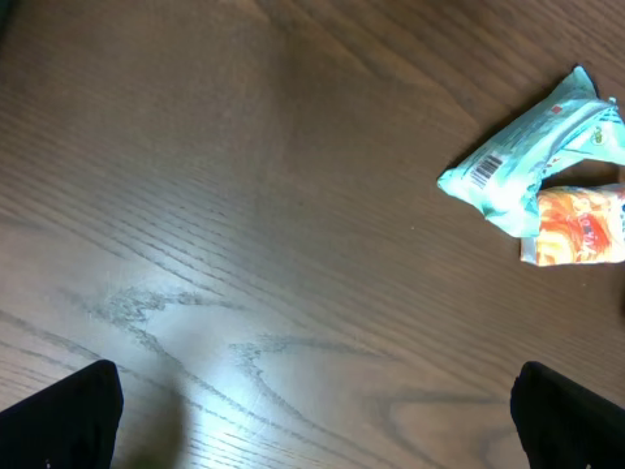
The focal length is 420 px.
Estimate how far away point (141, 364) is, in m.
0.30
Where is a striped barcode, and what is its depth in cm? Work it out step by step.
Location: (490, 163)
Endpoints: (475, 182), (496, 155)
Size in pixels = sqrt((496 - 475)^2 + (182 - 155)^2) = 34 px
True size ≈ 2.3 cm
Distance from the camera = focal length * true size / size in pixels = 420 * 2.3 / 34 = 28.4 cm
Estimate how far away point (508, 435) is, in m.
0.35
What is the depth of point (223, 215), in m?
0.29
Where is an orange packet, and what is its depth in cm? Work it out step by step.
Location: (589, 220)
Endpoints: (577, 188), (580, 264)
Size in pixels = sqrt((580 - 577)^2 + (264 - 188)^2) = 76 px
True size ≈ 5.2 cm
Distance from the camera = focal length * true size / size in pixels = 420 * 5.2 / 76 = 28.7 cm
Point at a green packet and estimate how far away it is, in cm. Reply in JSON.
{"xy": [570, 130], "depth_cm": 26.1}
